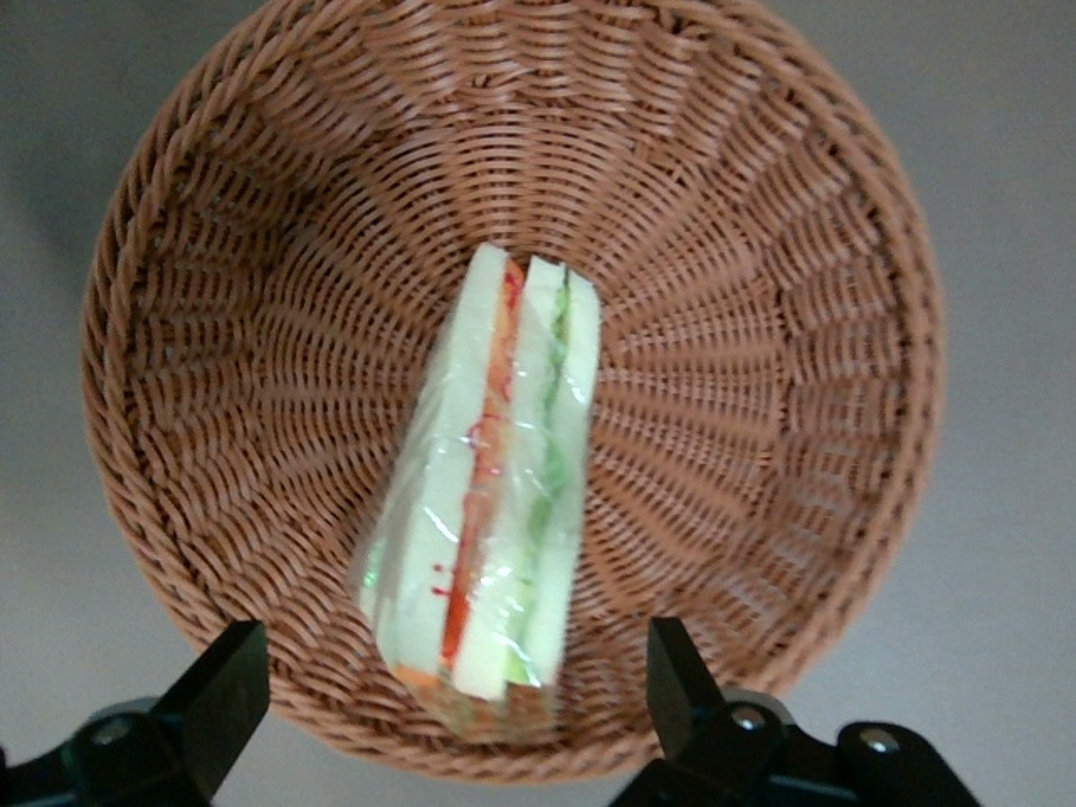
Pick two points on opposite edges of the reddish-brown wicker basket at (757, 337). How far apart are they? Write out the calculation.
Actual size ≈ 29.2 cm
Opposite edges: (83, 391), (940, 391)
Size in the image = 940 − 83 = 857 px
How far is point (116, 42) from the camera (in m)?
0.260
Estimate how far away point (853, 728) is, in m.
0.102
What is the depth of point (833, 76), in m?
0.214
